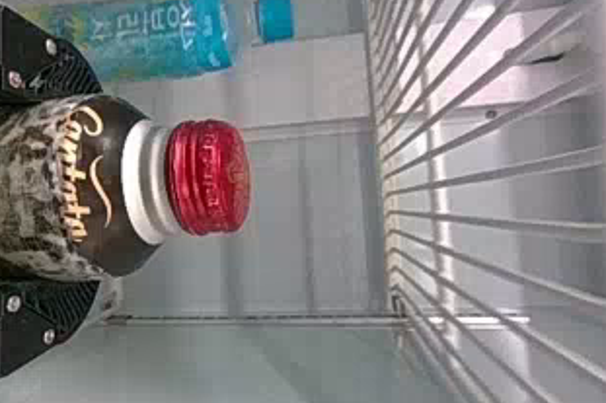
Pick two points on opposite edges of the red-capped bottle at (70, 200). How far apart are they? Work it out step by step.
Physical size ≈ 5.5 cm
Opposite edges: (70, 100), (70, 279)
Apparent size = 279 − 100 = 179 px
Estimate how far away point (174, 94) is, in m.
0.446
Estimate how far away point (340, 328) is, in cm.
37.0
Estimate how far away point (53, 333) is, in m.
0.134
